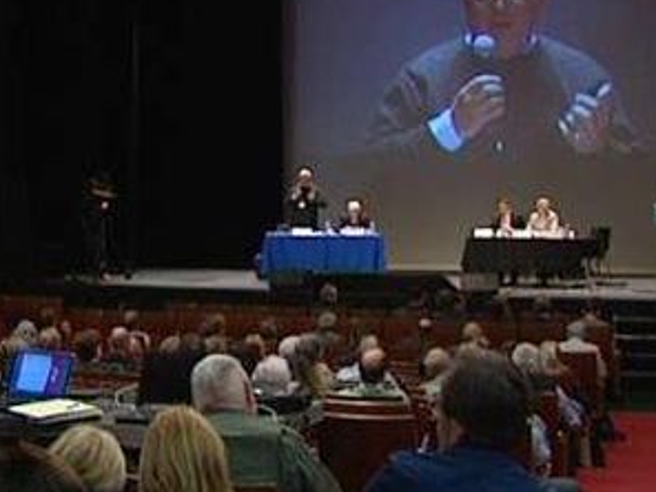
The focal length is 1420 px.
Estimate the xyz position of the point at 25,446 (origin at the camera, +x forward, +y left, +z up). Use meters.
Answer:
(3.02, 0.65, -0.43)

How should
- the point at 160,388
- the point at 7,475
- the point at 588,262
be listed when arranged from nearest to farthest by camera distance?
the point at 7,475
the point at 160,388
the point at 588,262

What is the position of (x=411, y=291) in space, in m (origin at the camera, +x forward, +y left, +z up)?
(15.86, -0.93, -0.51)

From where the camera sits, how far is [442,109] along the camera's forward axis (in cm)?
1851

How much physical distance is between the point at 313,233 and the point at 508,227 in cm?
227

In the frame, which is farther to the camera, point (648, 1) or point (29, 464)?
point (648, 1)

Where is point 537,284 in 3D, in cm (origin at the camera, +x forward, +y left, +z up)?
(1677, -248, -46)

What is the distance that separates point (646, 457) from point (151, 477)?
762cm

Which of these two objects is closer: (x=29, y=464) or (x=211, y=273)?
(x=29, y=464)

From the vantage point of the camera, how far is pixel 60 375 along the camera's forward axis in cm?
700

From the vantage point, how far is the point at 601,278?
17.9 m

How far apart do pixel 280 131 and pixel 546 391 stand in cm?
1137

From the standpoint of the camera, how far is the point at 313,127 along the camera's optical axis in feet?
63.6

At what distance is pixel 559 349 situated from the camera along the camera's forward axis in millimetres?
11044

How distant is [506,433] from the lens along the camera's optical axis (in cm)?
363

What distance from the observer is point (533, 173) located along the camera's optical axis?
18.2 meters

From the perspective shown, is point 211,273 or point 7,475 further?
point 211,273

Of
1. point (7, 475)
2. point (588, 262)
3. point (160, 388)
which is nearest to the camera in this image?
point (7, 475)

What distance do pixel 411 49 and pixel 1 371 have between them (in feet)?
37.8

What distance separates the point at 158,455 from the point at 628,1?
605 inches

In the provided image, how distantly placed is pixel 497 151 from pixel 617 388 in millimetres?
5783

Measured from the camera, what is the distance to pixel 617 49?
18.0 meters

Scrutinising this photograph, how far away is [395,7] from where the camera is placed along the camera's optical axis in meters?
18.7
